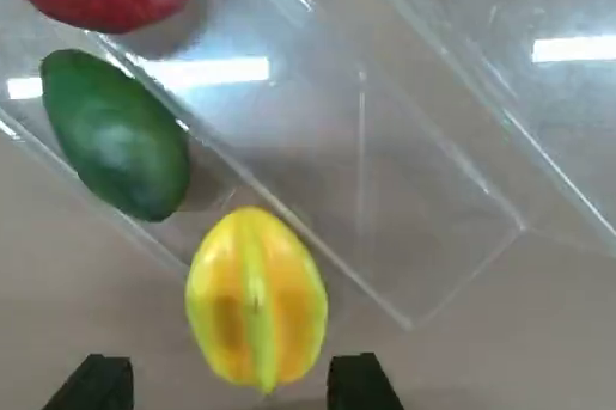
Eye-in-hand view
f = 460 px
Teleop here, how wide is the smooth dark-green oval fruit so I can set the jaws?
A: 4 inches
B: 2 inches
B
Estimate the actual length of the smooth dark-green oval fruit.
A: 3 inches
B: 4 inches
B
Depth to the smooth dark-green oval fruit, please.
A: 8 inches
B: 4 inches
A
